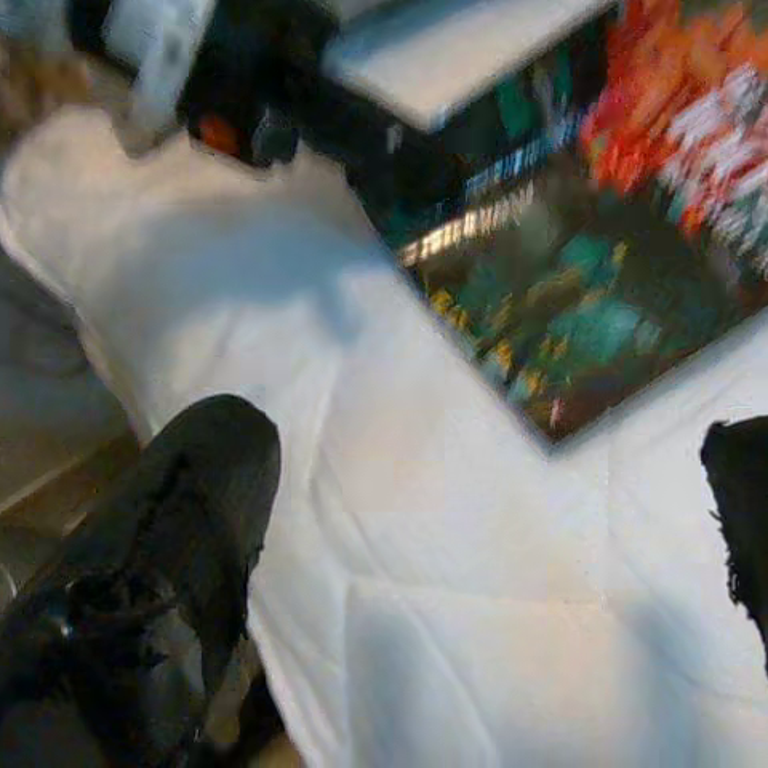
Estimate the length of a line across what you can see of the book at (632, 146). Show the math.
Physical size ≈ 12.6 cm
Edge pixels: (563, 42), (746, 318)
Size in the image = √((746 - 563)² + (318 - 42)²) = 331 px
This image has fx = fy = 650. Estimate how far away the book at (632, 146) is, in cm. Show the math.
Distance = focal length · physical size / size in the image = 650 · 12.6 / 331 = 24.7 cm
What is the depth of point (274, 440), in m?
0.102
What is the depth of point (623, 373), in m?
0.229
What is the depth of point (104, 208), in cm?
35.0
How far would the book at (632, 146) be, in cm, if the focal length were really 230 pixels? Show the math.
Distance = focal length · physical size / size in the image = 230 · 12.6 / 331 = 8.8 cm
